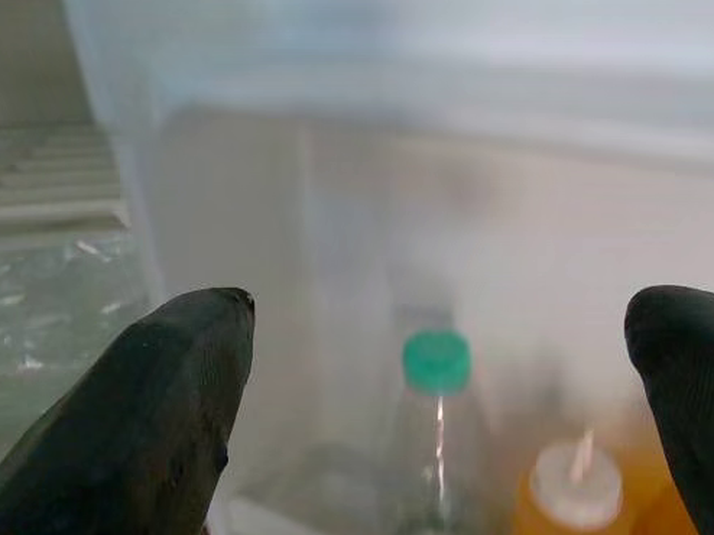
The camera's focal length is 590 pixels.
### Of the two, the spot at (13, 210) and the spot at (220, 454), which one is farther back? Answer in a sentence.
Of the pair the spot at (13, 210) and the spot at (220, 454), the one farther out is the spot at (13, 210).

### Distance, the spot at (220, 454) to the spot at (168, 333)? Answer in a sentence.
Measured point to point, the spot at (220, 454) and the spot at (168, 333) are 0.8 inches apart.

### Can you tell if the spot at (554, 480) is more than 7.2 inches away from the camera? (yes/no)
Yes

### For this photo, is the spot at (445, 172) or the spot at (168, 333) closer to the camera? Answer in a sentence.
Of the spot at (445, 172) and the spot at (168, 333), nearest the camera position is the spot at (168, 333).

